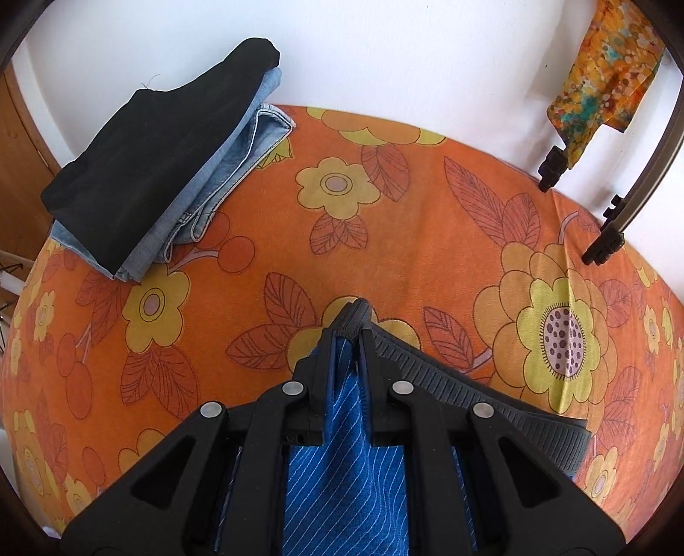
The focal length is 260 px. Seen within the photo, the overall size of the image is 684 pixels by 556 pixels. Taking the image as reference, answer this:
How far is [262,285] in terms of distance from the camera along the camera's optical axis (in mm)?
159

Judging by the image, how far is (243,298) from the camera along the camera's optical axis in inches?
6.10

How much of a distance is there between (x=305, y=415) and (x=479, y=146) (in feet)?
0.934

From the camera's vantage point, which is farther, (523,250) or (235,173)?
(235,173)

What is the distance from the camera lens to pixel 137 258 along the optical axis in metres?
0.134

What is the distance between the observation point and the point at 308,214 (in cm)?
18.6

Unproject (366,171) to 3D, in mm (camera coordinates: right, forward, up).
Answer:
(19, 209, 83)

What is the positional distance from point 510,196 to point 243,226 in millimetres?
233

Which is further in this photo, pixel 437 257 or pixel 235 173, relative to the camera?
pixel 235 173

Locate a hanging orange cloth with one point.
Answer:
[606, 81]

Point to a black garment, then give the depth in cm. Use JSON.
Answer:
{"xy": [163, 162], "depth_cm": 14.6}

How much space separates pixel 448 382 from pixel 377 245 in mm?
97

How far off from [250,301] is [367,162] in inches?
5.87

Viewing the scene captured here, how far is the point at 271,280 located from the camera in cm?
16.1

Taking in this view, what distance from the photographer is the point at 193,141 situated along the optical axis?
0.158 metres

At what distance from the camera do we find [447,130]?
0.233 metres

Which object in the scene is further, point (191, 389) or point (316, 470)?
point (191, 389)

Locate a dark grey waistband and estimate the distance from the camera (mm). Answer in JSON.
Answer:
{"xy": [462, 385], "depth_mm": 119}

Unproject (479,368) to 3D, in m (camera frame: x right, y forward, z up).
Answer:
(0.081, 0.134, -0.058)

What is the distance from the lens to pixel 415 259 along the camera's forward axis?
0.554ft
